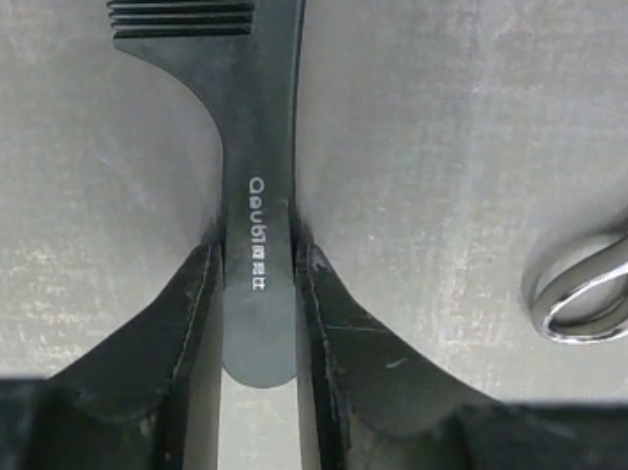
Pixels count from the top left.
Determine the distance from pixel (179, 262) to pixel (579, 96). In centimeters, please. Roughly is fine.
approximately 9 centimeters

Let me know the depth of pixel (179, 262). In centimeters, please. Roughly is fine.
approximately 15 centimeters

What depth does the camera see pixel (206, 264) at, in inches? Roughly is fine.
approximately 5 inches

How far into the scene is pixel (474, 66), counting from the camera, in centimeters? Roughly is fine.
approximately 12 centimeters

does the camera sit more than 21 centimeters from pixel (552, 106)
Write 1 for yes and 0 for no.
0

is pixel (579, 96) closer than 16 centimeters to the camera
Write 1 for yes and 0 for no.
1

